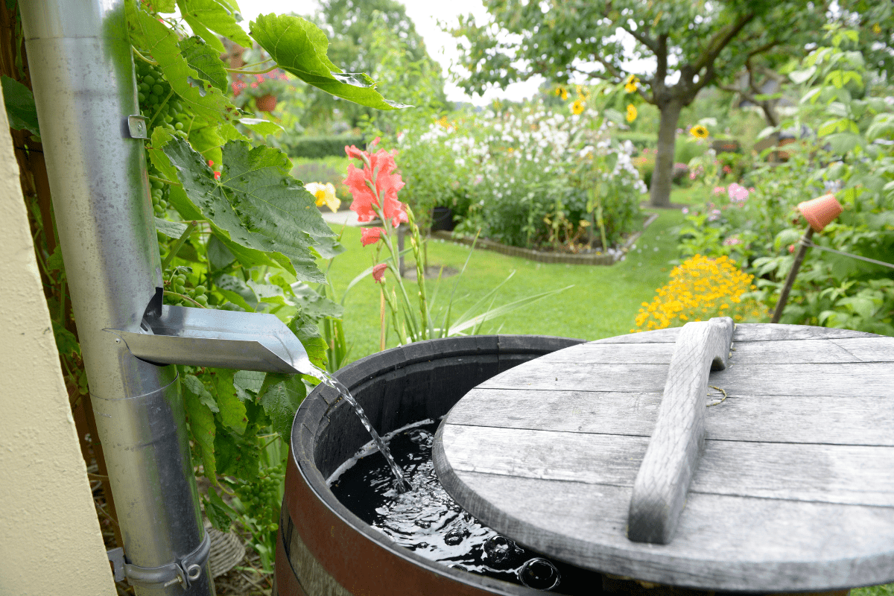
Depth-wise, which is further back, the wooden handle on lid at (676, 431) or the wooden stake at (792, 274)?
wooden stake
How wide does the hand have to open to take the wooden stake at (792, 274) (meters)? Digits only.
0.03
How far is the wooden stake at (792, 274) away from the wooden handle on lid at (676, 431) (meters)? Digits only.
1.54
